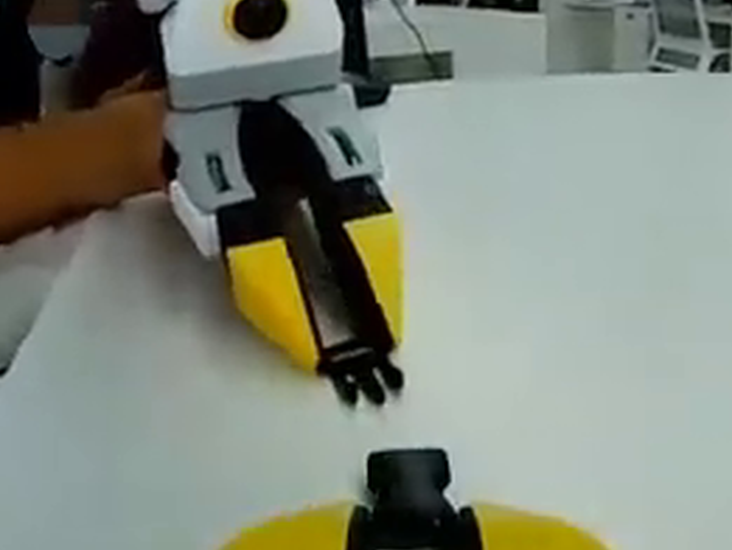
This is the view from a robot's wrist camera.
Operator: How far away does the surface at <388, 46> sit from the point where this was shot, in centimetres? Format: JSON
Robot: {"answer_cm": 207.1}
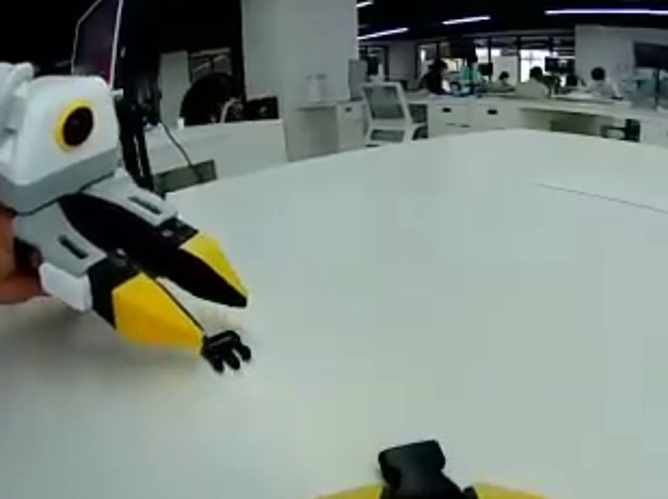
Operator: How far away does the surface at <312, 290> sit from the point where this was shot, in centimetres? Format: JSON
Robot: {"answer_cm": 28.0}
